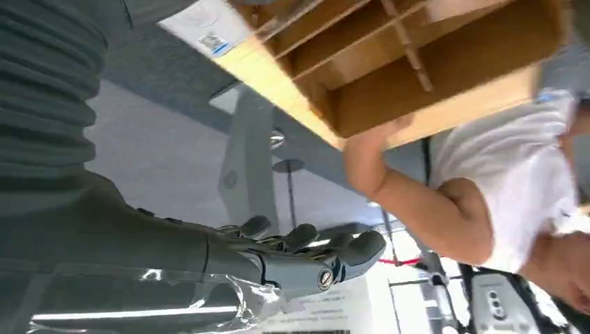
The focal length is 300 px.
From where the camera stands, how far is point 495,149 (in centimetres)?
67.2

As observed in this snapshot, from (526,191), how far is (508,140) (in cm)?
12.0

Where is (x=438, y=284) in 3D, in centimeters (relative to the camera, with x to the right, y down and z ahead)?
(87.0, 70.1, 181.6)

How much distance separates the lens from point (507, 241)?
660mm

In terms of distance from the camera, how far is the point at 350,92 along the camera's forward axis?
32.0cm

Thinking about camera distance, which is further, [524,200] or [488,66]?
[524,200]

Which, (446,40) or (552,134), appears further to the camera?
(552,134)

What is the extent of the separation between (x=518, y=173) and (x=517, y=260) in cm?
19.8

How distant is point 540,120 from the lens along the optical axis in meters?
0.647

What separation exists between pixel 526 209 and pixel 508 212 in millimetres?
46

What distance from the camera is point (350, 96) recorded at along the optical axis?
31.9 centimetres

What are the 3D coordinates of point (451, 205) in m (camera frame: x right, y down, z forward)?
(0.349, 0.083, 0.672)

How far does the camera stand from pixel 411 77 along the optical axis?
11.18 inches

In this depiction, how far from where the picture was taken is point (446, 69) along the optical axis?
26.7cm

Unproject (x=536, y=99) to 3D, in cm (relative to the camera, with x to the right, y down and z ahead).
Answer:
(44.8, -12.8, 55.3)

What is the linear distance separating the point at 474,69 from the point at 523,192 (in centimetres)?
55.9

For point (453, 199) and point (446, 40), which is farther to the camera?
point (453, 199)

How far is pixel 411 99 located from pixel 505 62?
76 millimetres

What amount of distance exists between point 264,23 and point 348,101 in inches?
4.82

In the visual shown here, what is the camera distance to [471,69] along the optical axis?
0.254 metres

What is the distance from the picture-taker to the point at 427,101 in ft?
0.885
